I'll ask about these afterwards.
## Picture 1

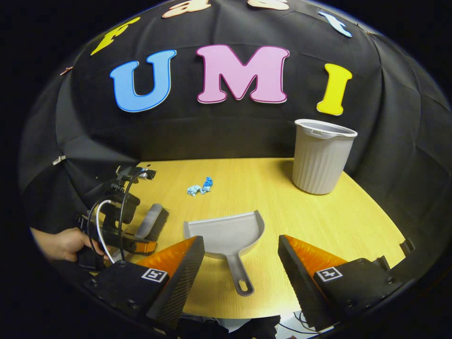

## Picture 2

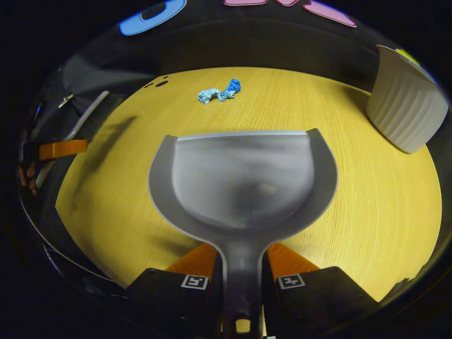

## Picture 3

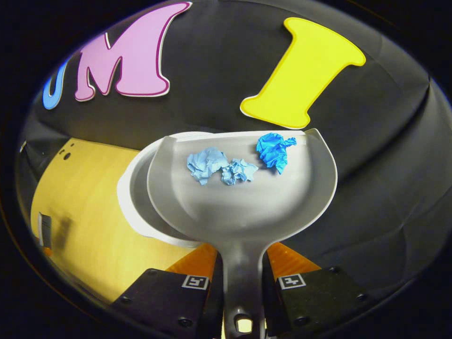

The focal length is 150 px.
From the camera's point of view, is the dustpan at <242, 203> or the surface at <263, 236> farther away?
dustpan at <242, 203>

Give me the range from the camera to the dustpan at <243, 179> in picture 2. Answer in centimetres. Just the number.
16.6

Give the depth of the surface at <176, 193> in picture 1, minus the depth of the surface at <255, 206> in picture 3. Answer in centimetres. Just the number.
37.1

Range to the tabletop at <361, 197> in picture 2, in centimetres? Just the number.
13.8

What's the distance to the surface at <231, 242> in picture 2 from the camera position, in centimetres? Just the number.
12.0

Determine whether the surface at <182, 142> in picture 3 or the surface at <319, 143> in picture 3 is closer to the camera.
surface at <319, 143> in picture 3

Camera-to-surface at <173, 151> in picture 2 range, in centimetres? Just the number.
19.0

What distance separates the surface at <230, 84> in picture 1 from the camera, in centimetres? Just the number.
50.0

